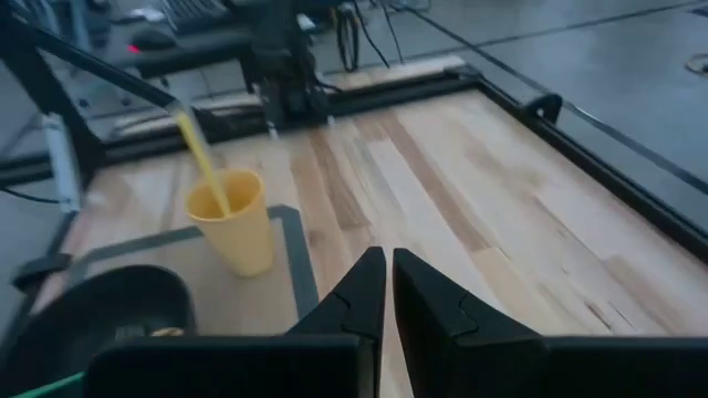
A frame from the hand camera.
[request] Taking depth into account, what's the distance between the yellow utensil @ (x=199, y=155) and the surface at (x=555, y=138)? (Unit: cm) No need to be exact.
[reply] 54 cm.
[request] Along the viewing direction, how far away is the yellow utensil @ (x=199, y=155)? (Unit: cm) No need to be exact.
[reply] 25 cm.
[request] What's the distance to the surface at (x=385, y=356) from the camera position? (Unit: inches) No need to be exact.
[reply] 13 in.
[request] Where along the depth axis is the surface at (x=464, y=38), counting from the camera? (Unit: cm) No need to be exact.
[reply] 370 cm.
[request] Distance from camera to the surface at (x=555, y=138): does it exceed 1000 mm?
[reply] No.
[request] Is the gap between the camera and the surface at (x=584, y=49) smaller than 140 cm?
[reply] No.
